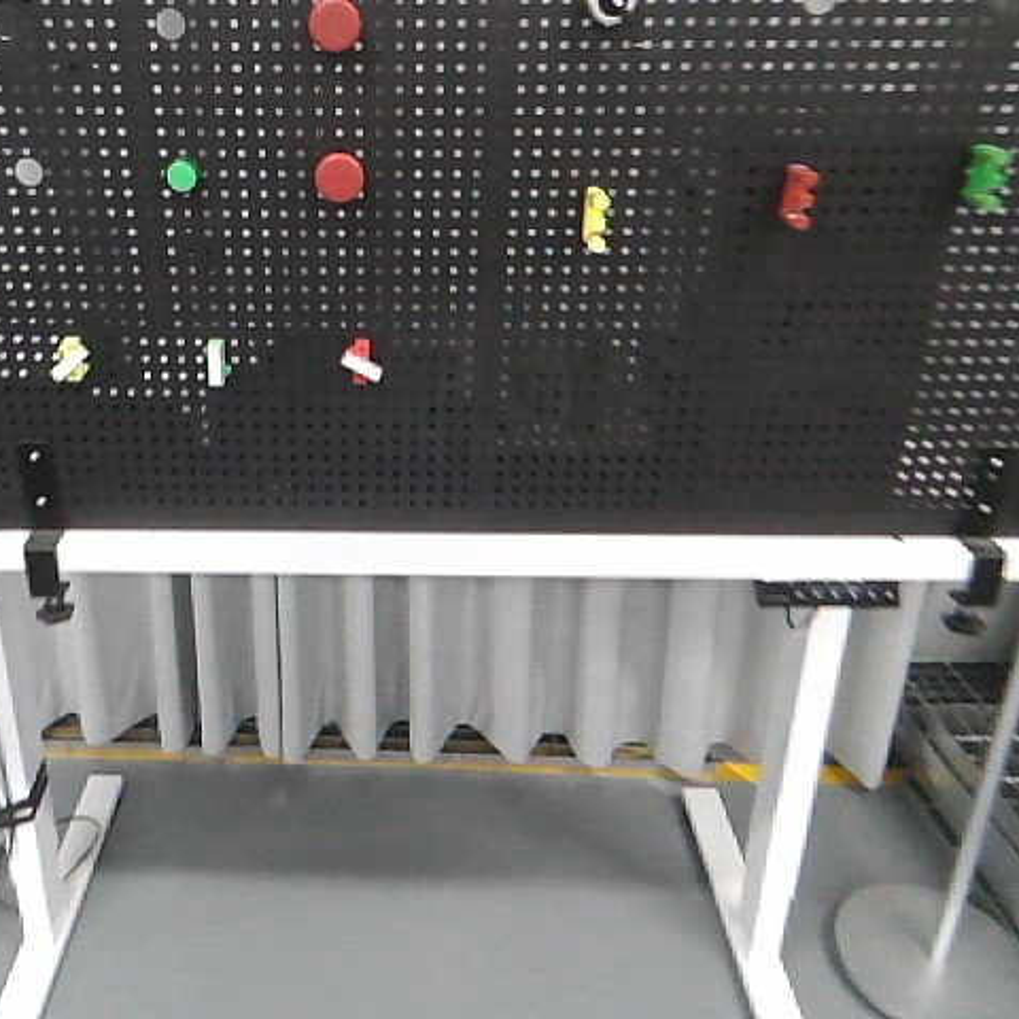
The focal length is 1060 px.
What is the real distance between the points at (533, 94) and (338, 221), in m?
0.186
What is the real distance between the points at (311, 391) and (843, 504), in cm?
51.9
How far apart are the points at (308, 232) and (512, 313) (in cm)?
19.0
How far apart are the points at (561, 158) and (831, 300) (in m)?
0.274
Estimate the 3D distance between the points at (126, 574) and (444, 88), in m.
1.272
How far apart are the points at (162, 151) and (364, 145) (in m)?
0.165
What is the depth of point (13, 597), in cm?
138.6
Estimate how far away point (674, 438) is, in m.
0.963
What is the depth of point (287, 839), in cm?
182.9
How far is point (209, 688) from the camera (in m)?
1.929
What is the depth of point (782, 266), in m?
0.914
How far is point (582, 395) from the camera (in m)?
0.942
